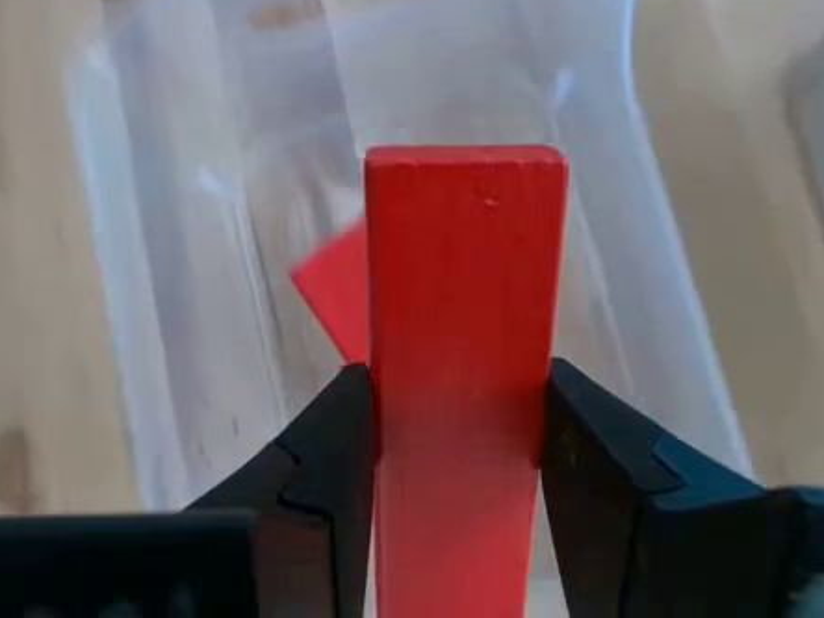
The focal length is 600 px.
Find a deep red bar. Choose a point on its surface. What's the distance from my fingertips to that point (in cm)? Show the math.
Where the fingertips would meet: pixel (450, 388), depth ≈ 10.9 cm
Deep red bar: pixel (464, 212), depth ≈ 8.3 cm
Ahead = object depth - fingertip depth = 8.3 - 10.9 = -2.6 cm
Right of the fingertips ≈ 0.0 cm
Down from the fingertips ≈ -2.9 cm
Straight-line distance = sqrt(ahead^2 + right^2 + down^2) = sqrt((-2.6)^2 + 0.0^2 + (-2.9)^2) = 3.9 cm
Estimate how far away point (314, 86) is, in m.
0.23
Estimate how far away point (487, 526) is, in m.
0.10
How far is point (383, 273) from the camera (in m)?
0.09
